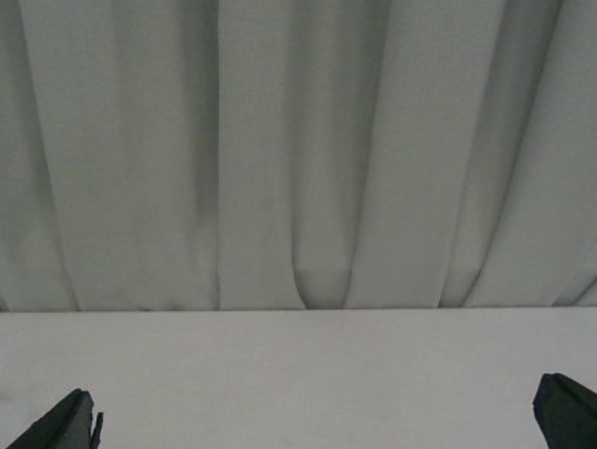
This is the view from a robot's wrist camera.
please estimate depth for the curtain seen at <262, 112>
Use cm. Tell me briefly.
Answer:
42.1 cm, roughly.
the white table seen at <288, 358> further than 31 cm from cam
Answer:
Yes
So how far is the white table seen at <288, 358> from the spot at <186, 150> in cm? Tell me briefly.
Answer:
approx 20.1 cm
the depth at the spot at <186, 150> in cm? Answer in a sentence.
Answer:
I'd estimate 44.3 cm.
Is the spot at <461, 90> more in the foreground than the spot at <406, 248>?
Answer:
Yes
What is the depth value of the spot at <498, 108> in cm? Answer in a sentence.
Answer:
The camera is 45.5 cm from the spot at <498, 108>.
